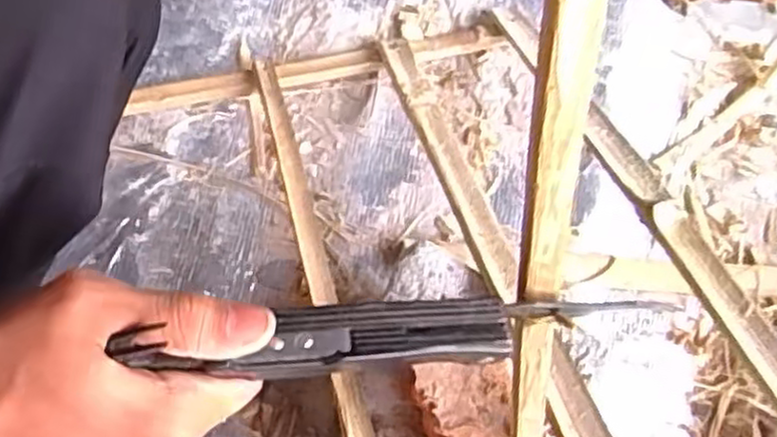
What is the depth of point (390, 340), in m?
0.274
